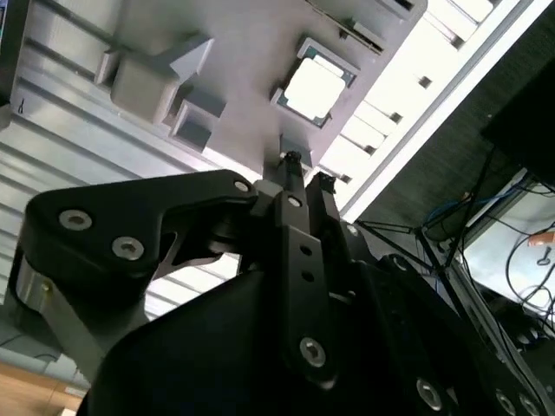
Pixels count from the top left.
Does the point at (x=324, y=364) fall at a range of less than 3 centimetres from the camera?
no

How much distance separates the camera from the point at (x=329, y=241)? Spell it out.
twelve centimetres

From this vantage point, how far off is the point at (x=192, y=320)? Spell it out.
seven centimetres

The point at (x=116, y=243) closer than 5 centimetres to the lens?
no

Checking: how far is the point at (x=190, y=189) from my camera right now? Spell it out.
ten centimetres

